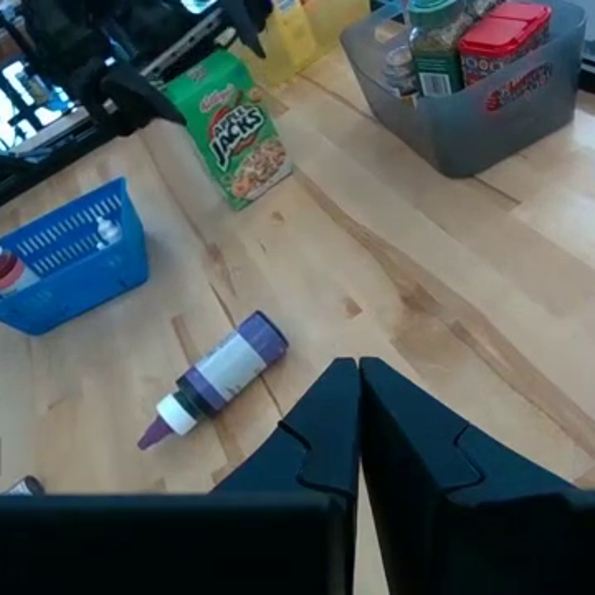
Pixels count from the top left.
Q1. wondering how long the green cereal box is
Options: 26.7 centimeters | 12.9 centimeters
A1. 12.9 centimeters

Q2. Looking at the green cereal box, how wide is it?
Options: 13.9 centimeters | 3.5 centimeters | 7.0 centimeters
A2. 7.0 centimeters

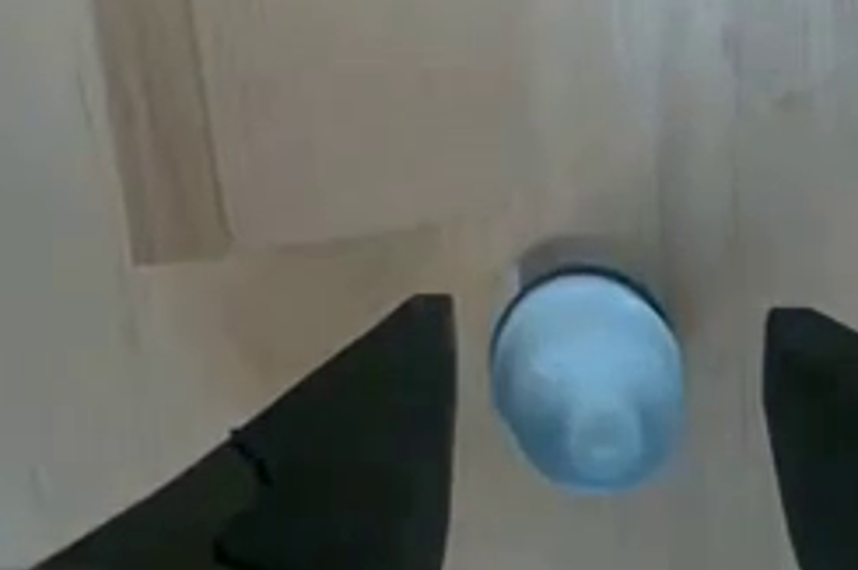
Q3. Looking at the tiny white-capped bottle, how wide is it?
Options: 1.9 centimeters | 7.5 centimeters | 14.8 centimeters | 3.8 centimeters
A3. 1.9 centimeters

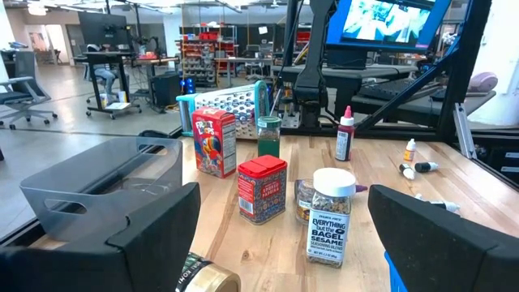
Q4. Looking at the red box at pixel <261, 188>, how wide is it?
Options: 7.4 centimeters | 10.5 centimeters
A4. 7.4 centimeters

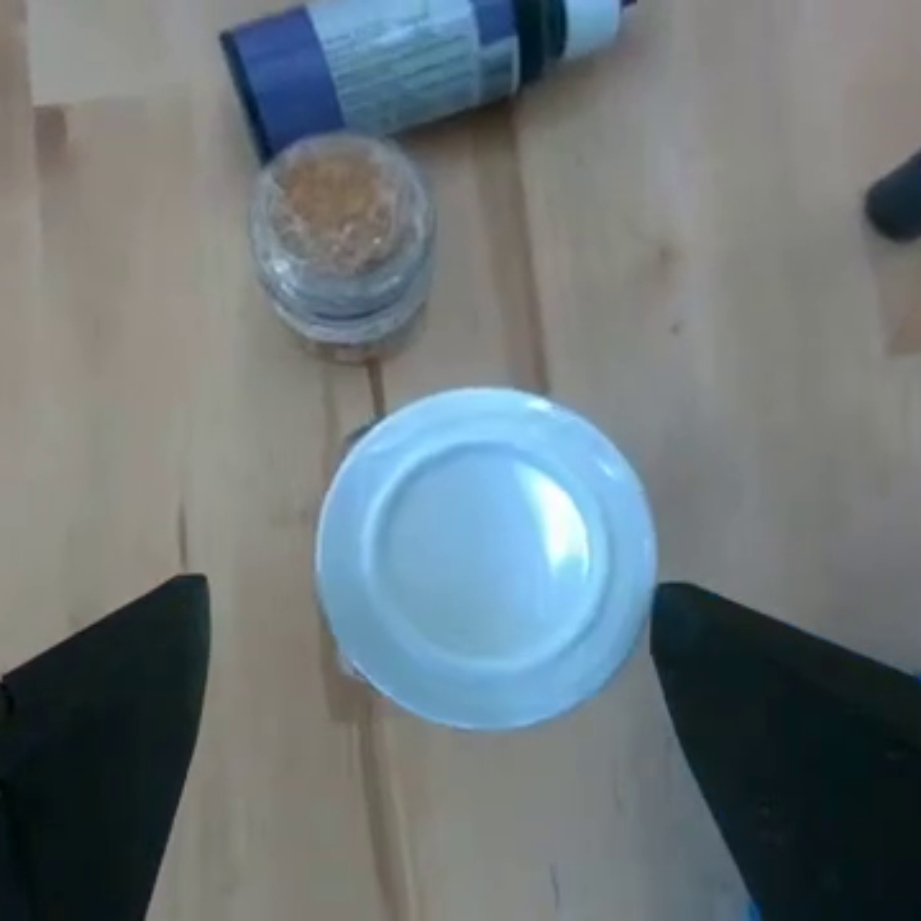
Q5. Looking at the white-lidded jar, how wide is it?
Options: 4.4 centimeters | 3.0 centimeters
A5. 4.4 centimeters

